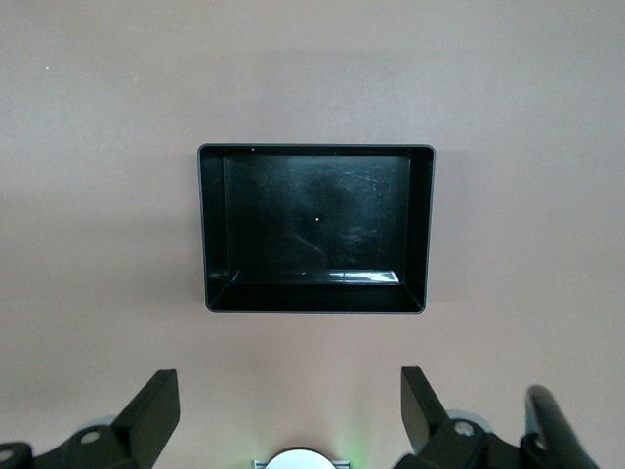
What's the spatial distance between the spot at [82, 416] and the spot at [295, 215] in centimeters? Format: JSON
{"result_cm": 56.6}
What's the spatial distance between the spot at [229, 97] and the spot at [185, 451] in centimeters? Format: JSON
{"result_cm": 65.8}
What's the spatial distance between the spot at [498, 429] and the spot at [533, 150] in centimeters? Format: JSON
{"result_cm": 50.6}
